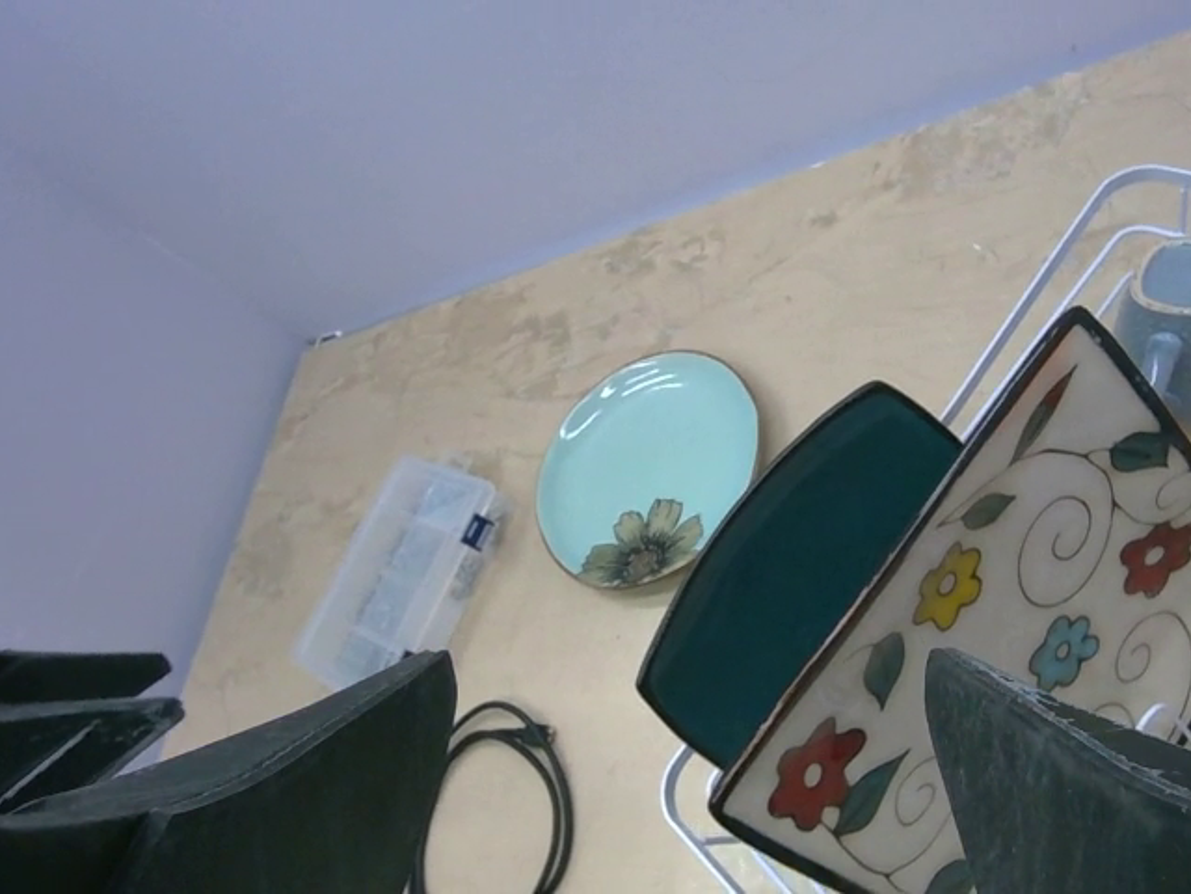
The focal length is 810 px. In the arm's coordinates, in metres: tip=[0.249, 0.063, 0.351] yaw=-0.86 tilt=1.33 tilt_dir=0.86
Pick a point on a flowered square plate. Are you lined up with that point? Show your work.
Flowered square plate: at (1078, 568)
Spot straight below the gripper: (1032, 839)
Gap right in the picture ≈ 0.058 m
Gap up in the picture ≈ 0.082 m
Picture right, in the arm's axes = (cos(yaw), sin(yaw)) = (cos(-0.86), sin(-0.86)) = (0.652, -0.758)
Picture up, in the arm's axes = (-sin(yaw), cos(yaw)) = (0.758, 0.652)
Move = gap right * picture right + gap up * picture up = 0.058 * (0.652, -0.758) + 0.082 * (0.758, 0.652) = (0.100, 0.010) m
Goal = tip + move = (0.249, 0.063) + (0.100, 0.010) = (0.349, 0.073) m
Distance to move = sqrt(0.100^2 + 0.010^2) = 0.100 m
Lined up (within 0.02 m)? 0.100 >= 0.02, so no
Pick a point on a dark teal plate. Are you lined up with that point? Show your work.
Dark teal plate: at (810, 535)
Spot straight below the gripper: (1032, 839)
Gap right in the picture ≈ -0.040 m
Gap up in the picture ≈ 0.110 m
Picture right, in the arm's axes = (cos(yaw), sin(yaw)) = (cos(-0.86), sin(-0.86)) = (0.652, -0.758)
Picture up, in the arm's axes = (-sin(yaw), cos(yaw)) = (0.758, 0.652)
Move = gap right * picture right + gap up * picture up = -0.040 * (0.652, -0.758) + 0.110 * (0.758, 0.652) = (0.057, 0.102) m
Goal = tip + move = (0.249, 0.063) + (0.057, 0.102) = (0.306, 0.165) m
Distance to move = sqrt(0.057^2 + 0.102^2) = 0.117 m
Lined up (within 0.02 m)? 0.117 >= 0.02, so no
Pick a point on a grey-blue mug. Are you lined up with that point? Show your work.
Grey-blue mug: at (1188, 326)
Spot straight below the gripper: (1032, 839)
Gap right in the picture ≈ 0.131 m
Gap up in the picture ≈ 0.195 m
Picture right, in the arm's axes = (cos(yaw), sin(yaw)) = (cos(-0.86), sin(-0.86)) = (0.652, -0.758)
Picture up, in the arm's axes = (-sin(yaw), cos(yaw)) = (0.758, 0.652)
Move = gap right * picture right + gap up * picture up = 0.131 * (0.652, -0.758) + 0.195 * (0.758, 0.652) = (0.233, 0.028) m
Goal = tip + move = (0.249, 0.063) + (0.233, 0.028) = (0.482, 0.091) m
Distance to move = sqrt(0.233^2 + 0.028^2) = 0.235 m
Lined up (within 0.02 m)? 0.235 >= 0.02, so no
